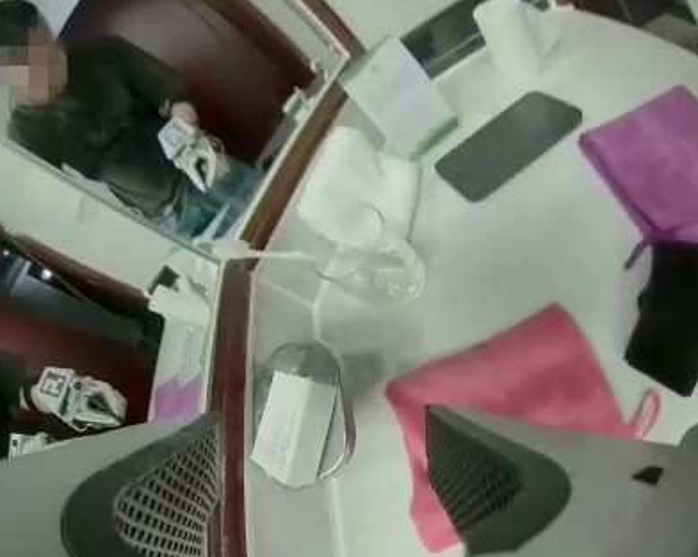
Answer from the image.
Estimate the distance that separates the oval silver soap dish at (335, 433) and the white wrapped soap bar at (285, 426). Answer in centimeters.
3.3 cm
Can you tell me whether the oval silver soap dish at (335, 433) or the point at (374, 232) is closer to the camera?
the oval silver soap dish at (335, 433)
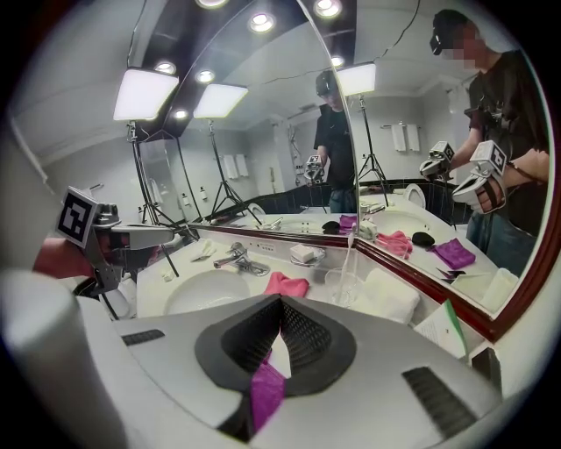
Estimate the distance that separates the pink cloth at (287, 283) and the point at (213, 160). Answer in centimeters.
193.1 cm
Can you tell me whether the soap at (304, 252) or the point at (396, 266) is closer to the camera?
the point at (396, 266)
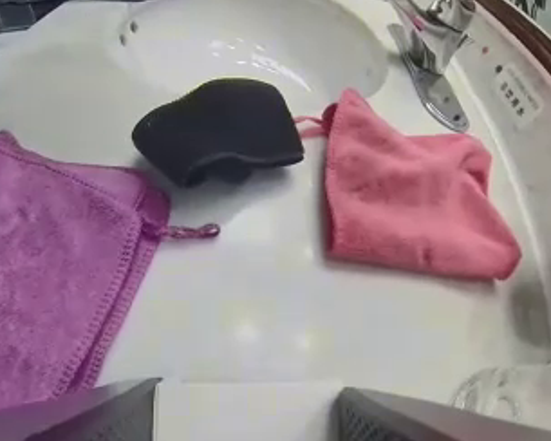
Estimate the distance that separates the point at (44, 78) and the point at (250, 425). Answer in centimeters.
31.0 cm
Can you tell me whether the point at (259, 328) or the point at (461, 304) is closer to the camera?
the point at (259, 328)
